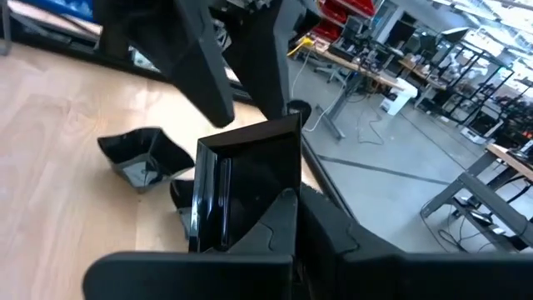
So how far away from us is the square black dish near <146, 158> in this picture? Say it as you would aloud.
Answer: Thirty-five centimetres.
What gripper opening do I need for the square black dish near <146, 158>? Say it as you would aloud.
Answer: Eight centimetres.
